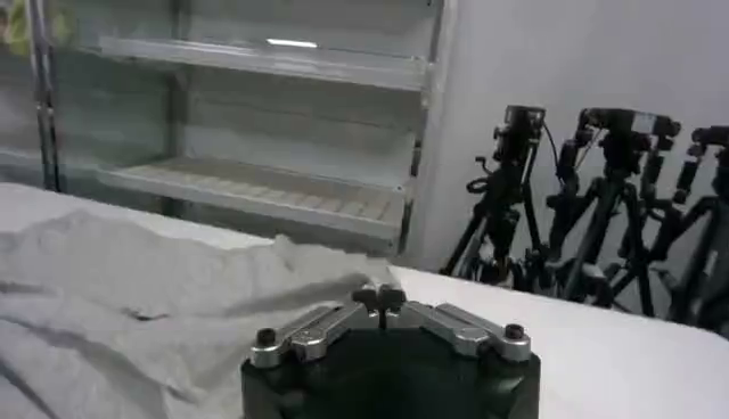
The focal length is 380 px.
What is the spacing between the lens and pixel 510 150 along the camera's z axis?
0.97 meters

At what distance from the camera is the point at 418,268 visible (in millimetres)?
1393

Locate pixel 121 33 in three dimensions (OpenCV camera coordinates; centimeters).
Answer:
(-73.6, -54.4, 110.7)

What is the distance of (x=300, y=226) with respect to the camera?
136.9 cm

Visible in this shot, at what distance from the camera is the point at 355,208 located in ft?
3.47

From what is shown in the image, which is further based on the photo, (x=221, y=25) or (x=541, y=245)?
(x=221, y=25)

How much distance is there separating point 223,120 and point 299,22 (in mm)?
437

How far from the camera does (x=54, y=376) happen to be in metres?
0.29

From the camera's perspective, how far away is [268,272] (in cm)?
49.1

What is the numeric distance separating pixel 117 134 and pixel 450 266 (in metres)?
1.15

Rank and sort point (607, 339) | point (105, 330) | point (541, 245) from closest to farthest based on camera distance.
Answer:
point (105, 330)
point (607, 339)
point (541, 245)

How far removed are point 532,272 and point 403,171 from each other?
1.681 ft

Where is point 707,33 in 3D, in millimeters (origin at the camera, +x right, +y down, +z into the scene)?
(1080, -584, 1194)

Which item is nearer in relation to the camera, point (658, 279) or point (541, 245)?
point (541, 245)

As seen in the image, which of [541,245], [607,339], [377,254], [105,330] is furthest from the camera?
[377,254]

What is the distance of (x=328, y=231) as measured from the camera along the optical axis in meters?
1.35

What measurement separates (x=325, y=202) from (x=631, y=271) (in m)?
0.91

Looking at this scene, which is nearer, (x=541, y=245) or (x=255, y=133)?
(x=541, y=245)

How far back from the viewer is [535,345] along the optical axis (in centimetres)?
41.2

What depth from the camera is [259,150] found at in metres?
1.38

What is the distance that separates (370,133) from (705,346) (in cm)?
101.5

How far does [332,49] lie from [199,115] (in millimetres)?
551

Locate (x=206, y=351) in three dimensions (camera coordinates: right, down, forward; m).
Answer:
(-0.143, 0.118, 0.329)
